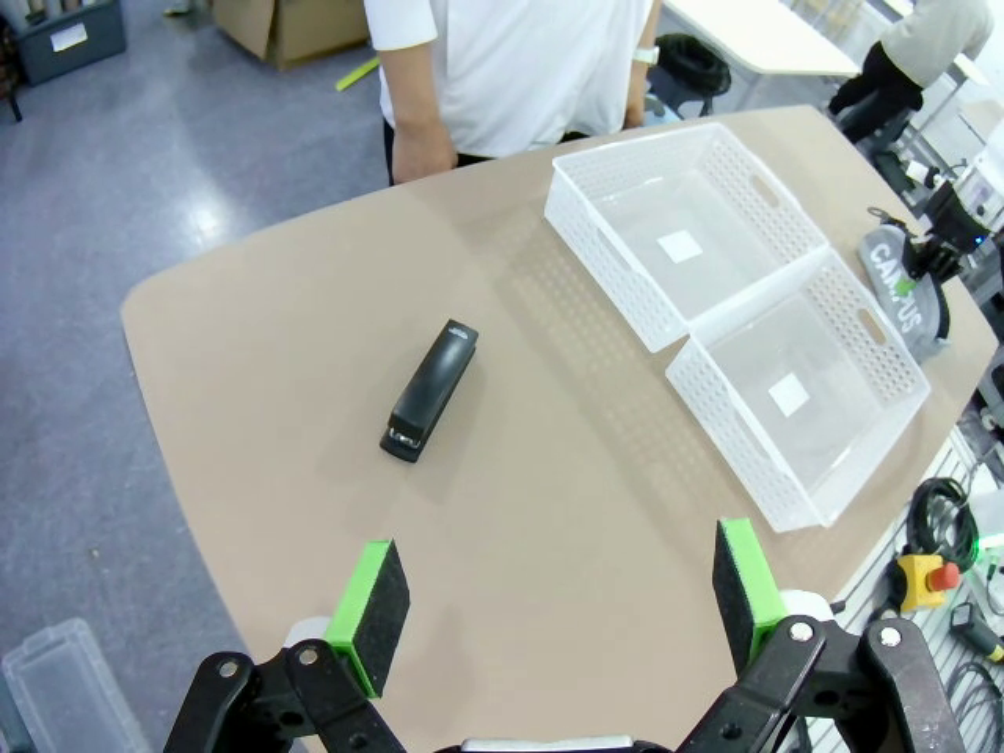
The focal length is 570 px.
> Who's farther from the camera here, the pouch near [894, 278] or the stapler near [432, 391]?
The farther one is the pouch.
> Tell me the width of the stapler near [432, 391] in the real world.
Around 0.03 metres, I'd say.
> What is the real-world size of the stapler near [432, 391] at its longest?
I'd say 0.12 metres.
